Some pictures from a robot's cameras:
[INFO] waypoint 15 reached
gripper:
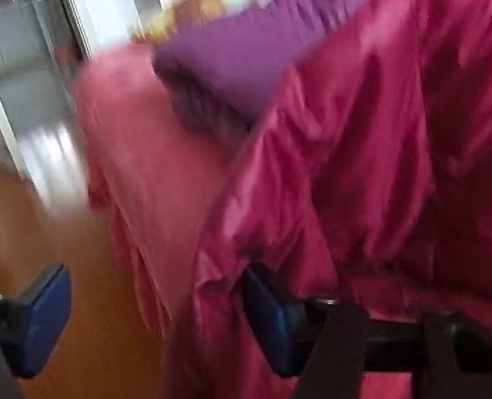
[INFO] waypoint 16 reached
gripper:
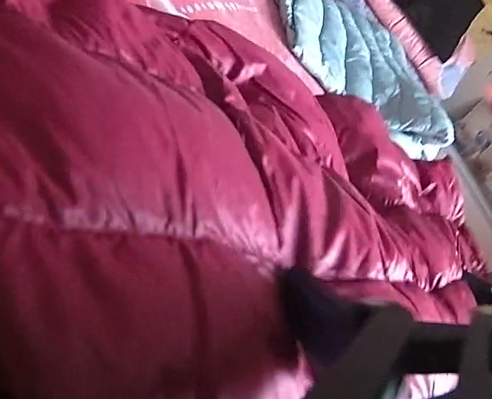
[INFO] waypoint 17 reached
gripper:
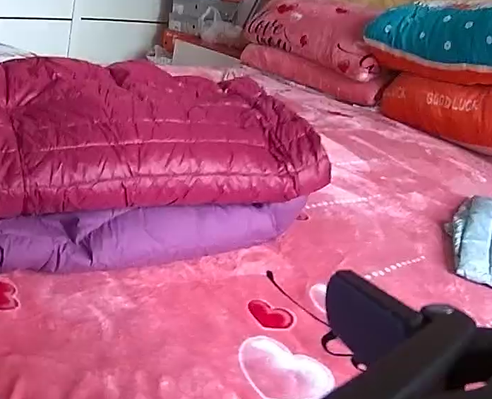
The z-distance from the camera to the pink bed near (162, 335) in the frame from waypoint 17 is 0.47 meters.
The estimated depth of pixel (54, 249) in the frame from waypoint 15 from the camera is 1.39 meters.
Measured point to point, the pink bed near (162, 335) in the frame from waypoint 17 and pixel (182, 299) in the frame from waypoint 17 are 0.07 meters apart.
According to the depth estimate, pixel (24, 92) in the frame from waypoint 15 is 2.60 meters from the camera.
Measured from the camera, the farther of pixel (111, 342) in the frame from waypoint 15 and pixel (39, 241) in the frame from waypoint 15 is pixel (39, 241) in the frame from waypoint 15.
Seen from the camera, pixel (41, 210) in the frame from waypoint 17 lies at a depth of 0.46 meters.
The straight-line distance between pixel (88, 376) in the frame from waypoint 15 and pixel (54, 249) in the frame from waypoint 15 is 0.56 meters.
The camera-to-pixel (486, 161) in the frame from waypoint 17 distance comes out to 1.43 meters.
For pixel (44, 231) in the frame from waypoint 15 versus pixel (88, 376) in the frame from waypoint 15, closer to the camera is pixel (88, 376) in the frame from waypoint 15.
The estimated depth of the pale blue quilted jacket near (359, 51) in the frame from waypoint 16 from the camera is 0.71 meters.
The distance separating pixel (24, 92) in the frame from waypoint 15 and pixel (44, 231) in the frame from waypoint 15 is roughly 1.41 meters.
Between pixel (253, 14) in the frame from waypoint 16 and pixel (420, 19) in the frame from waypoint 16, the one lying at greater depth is pixel (420, 19) in the frame from waypoint 16.
